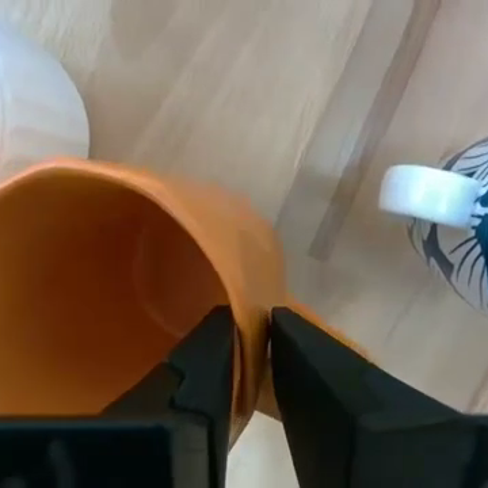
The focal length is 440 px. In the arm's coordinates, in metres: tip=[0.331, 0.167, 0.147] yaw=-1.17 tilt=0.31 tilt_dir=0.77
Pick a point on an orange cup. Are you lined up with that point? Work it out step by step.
Orange cup: at (86, 298)
Spot straight below the gripper: (251, 324)
Gap right in the image ≈ -0.062 m
Gap up in the image ≈ -0.003 m
Image right, in the arm's axes = (cos(yaw), sin(yaw)) = (cos(-1.17), sin(-1.17)) = (0.390, -0.921)
Image up, in the arm's axes = (-sin(yaw), cos(yaw)) = (0.921, 0.390)
Move = gap right × image right + gap up × image up = -0.062 × (0.390, -0.921) + (-0.003) × (0.921, 0.390) = (-0.027, 0.056) m
New position = tip + move = (0.331, 0.167) + (-0.027, 0.056) = (0.304, 0.223) m
Length of the move = √((-0.027)² + 0.056²) = 0.062 m
Lined up (within 0.02 m)? 0.062 ≥ 0.02, so no
